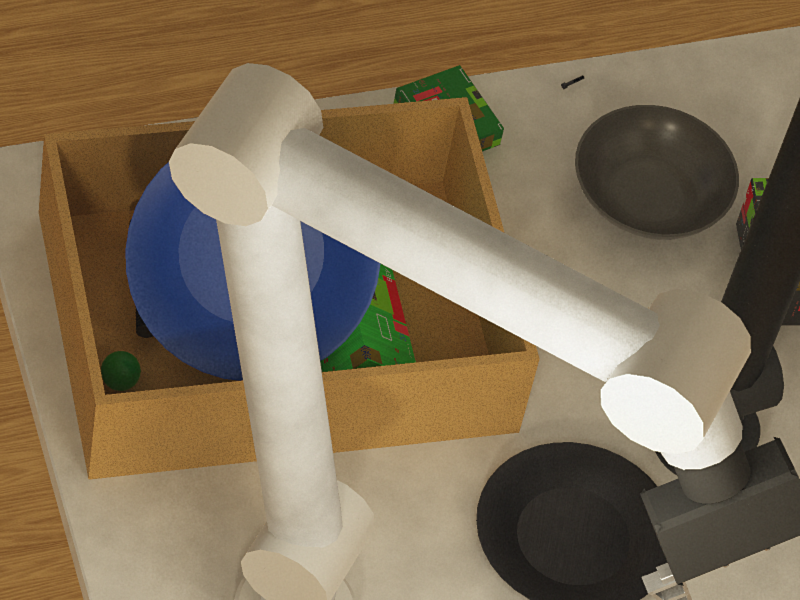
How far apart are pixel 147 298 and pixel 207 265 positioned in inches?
2.47

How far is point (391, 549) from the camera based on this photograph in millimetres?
3152

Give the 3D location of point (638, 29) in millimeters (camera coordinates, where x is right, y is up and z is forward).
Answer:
(311, 353, 4596)

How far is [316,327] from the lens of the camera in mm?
3173

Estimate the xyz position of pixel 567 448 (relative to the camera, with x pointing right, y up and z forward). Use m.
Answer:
(0.153, -0.135, 3.216)

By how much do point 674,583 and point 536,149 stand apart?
32.76 inches

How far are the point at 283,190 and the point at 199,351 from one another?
1.934ft

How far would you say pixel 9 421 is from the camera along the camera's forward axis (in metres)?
4.122

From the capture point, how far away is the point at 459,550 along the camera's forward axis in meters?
3.160

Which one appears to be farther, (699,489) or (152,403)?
(152,403)

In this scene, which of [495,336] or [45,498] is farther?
[45,498]

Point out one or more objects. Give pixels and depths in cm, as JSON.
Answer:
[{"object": "plate", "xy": [569, 524], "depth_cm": 318.6}, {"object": "ball", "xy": [120, 370], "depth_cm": 318.3}]

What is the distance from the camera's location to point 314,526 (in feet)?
9.569

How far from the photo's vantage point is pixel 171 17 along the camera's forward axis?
4509mm

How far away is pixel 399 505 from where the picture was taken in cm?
318.0

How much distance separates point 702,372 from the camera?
255.2cm

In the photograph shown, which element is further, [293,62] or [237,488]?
[293,62]

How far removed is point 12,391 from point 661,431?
1.698 m
